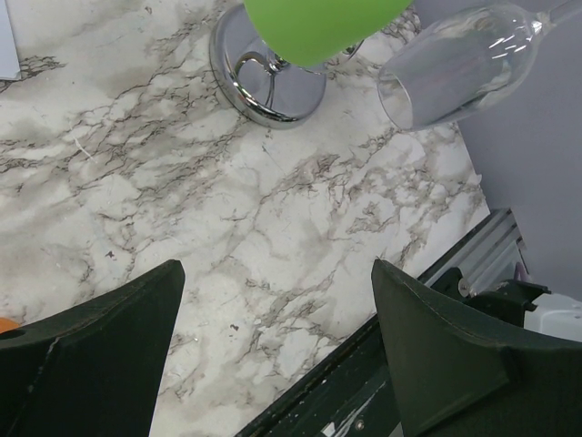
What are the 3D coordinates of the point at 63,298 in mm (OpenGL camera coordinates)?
(-187, -61, -286)

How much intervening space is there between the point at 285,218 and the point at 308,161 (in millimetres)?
81

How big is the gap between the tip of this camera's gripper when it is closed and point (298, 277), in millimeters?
266

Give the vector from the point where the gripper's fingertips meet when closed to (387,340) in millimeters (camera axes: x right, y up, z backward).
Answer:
(40, -23, 22)

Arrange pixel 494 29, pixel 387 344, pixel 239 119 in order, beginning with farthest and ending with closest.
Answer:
pixel 239 119 > pixel 494 29 > pixel 387 344

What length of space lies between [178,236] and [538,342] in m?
0.319

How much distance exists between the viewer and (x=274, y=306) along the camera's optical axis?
1.277 ft

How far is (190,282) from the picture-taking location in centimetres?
34.3

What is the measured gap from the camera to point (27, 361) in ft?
0.203

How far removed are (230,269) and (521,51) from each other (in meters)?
0.297

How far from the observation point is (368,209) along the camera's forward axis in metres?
0.485

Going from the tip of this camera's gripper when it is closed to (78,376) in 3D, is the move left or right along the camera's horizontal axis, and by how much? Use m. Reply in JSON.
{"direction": "left", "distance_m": 0.040}

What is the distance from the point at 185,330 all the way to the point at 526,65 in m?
0.338

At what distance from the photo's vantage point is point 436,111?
249 mm

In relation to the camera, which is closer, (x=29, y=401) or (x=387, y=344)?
(x=29, y=401)

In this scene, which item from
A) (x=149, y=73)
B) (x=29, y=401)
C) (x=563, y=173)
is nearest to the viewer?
(x=29, y=401)

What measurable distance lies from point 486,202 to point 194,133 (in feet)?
1.946

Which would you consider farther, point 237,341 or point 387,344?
point 237,341

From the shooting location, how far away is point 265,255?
390mm

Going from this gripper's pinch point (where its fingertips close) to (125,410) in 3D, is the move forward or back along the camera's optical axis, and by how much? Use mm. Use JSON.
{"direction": "back", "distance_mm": 52}

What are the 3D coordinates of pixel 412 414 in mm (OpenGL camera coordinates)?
(34, -55, -101)

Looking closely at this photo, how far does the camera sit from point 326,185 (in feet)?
1.475

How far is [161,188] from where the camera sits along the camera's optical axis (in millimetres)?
339

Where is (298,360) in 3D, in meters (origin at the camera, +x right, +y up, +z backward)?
(0.005, -0.154, -0.397)

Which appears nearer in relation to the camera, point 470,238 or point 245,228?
point 245,228

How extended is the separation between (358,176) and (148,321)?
1.324 feet

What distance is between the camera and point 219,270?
1.182 ft
